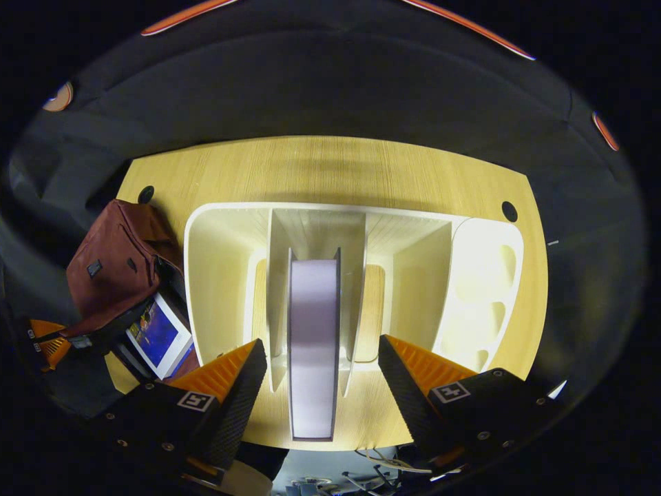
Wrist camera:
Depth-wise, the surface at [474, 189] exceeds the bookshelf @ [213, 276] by 139 millimetres.
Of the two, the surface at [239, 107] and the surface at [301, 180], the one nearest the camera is the surface at [239, 107].
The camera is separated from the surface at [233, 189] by 372 millimetres.
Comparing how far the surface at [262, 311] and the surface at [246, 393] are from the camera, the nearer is the surface at [246, 393].
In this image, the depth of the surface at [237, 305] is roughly 316 millimetres.
